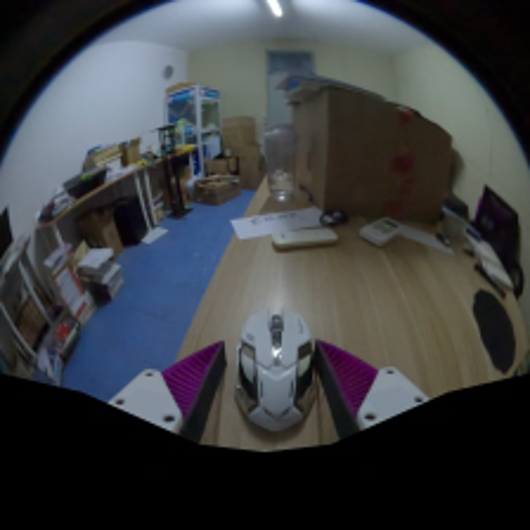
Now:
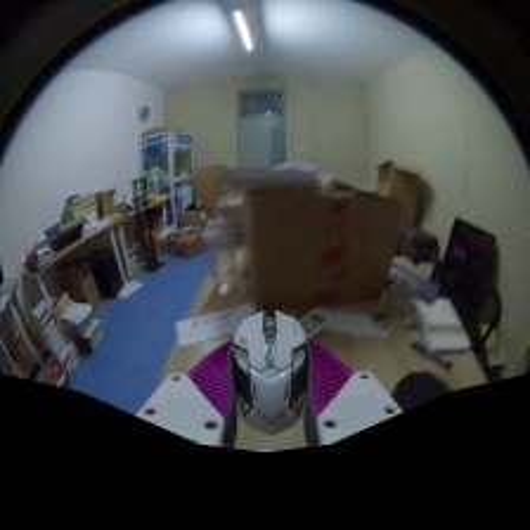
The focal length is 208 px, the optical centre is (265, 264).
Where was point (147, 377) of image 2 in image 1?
[171, 321]
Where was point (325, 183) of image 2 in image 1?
[387, 101]
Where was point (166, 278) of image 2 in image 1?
[194, 223]
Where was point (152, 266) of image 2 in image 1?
[179, 212]
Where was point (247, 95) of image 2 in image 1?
[275, 55]
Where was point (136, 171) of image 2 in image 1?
[161, 124]
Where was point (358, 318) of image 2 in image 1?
[424, 234]
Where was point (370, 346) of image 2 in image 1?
[443, 258]
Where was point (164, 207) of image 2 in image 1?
[191, 156]
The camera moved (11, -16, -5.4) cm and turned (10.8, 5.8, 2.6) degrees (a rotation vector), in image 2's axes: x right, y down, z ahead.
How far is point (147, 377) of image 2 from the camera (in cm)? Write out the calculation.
Match in image 1: (171, 321)
Lens distortion: too large to triangulate
Depth by eye ~ 100.8 cm
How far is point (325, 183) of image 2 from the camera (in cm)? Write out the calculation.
Match in image 1: (387, 101)
Lens distortion: too large to triangulate
Depth by eye ~ 48.1 cm
